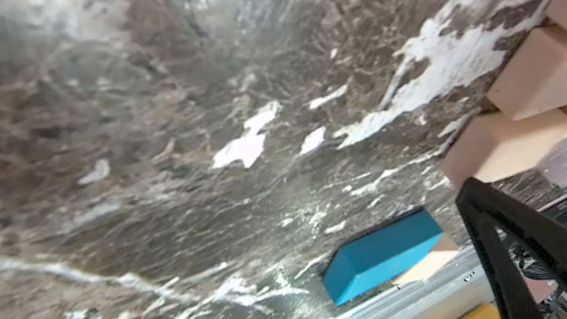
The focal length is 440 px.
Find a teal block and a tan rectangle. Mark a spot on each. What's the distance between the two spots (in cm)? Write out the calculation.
Teal block: pixel (382, 253), depth ≈ 20.8 cm
Tan rectangle: pixel (558, 69), depth ≈ 14.7 cm
Offset in the image plane ≈ 8.7 cm
Depth offset = 20.8 - 14.7 = 6.1 cm
Straight-line distance = √(offset in the image plane² + depth offset²) = √(8.7² + 6.1²) = 10.6 cm
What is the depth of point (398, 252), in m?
0.210
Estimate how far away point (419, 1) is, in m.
0.108
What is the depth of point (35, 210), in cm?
9.0
